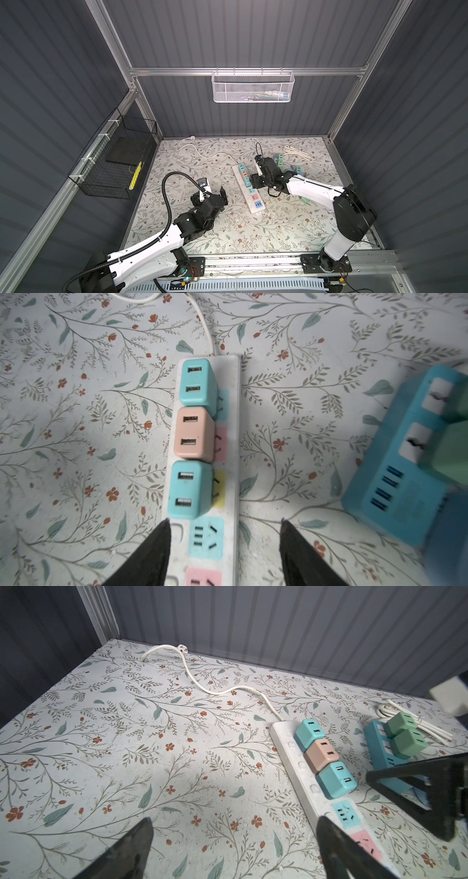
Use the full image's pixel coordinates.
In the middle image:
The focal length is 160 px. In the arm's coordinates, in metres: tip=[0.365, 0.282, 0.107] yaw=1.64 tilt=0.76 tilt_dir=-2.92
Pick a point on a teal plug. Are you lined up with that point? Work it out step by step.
Teal plug: pixel (189, 490)
Where the gripper would land if lowered vertically: (233, 512)
Gap right in the picture ~ -0.029 m
Gap up in the picture ~ 0.020 m
Picture right, in the arm's axes = (cos(yaw), sin(yaw)) = (cos(1.64), sin(1.64)) = (-0.069, 0.998)
Picture up, in the arm's axes = (-sin(yaw), cos(yaw)) = (-0.998, -0.069)
Move = gap right * picture right + gap up * picture up = -0.029 * (-0.069, 0.998) + 0.020 * (-0.998, -0.069) = (-0.018, -0.030) m
New position = tip + move = (0.365, 0.282) + (-0.018, -0.030) = (0.347, 0.252) m
Distance to move = sqrt((-0.018)**2 + (-0.030)**2) = 0.035 m
Lined up (within 0.02 m)? 0.035 >= 0.02, so no
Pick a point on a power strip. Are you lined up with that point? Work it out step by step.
Power strip: pixel (233, 445)
Where the gripper would land if lowered vertically: (233, 512)
Gap right in the picture ~ 0.001 m
Gap up in the picture ~ 0.061 m
Picture right, in the arm's axes = (cos(yaw), sin(yaw)) = (cos(1.64), sin(1.64)) = (-0.069, 0.998)
Picture up, in the arm's axes = (-sin(yaw), cos(yaw)) = (-0.998, -0.069)
Move = gap right * picture right + gap up * picture up = 0.001 * (-0.069, 0.998) + 0.061 * (-0.998, -0.069) = (-0.061, -0.003) m
New position = tip + move = (0.365, 0.282) + (-0.061, -0.003) = (0.304, 0.279) m
Distance to move = sqrt((-0.061)**2 + (-0.003)**2) = 0.061 m
Lined up (within 0.02 m)? 0.061 >= 0.02, so no
